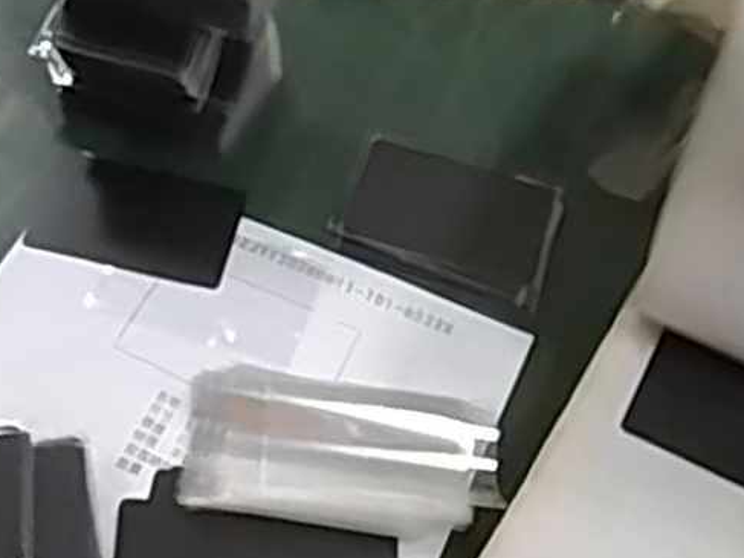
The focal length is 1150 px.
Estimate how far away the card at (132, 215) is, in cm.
49.0
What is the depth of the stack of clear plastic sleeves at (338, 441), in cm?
43.7
